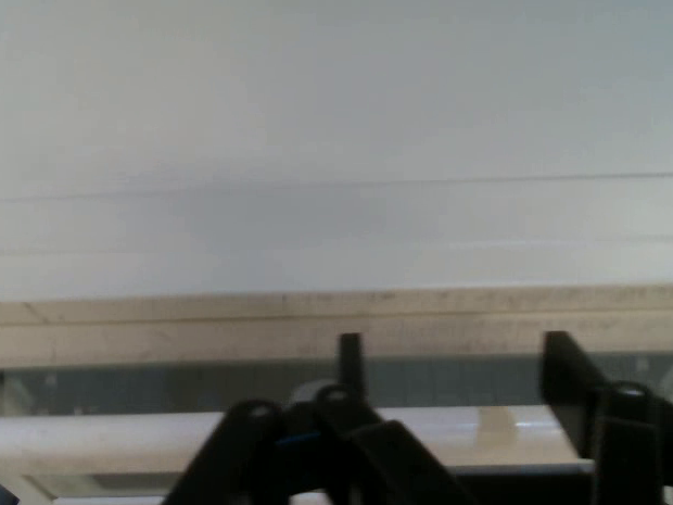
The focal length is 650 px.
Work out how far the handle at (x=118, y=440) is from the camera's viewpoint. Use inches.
approx. 9.4 inches
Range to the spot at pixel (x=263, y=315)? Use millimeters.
approx. 268 millimeters
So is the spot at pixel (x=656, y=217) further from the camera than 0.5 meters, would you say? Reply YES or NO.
NO
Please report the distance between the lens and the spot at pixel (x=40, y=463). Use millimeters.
approx. 241 millimeters
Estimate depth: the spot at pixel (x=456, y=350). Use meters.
approx. 0.289 meters
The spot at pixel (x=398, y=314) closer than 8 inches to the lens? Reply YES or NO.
NO
